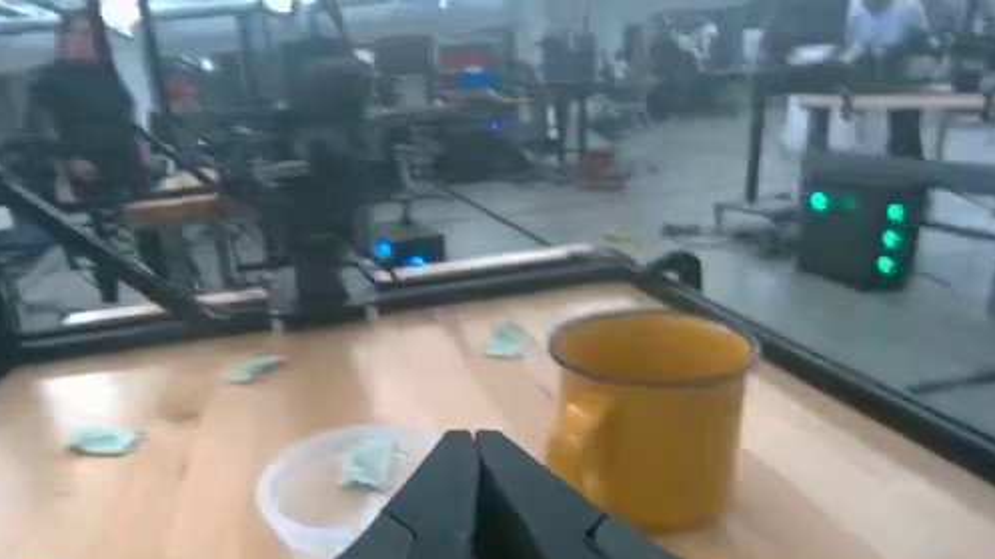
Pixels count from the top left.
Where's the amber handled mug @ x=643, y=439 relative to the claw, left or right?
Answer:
right
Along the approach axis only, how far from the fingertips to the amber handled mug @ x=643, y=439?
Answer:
20.1 cm
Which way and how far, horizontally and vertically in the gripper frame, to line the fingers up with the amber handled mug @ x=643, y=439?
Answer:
right 11.2 cm; down 9.9 cm
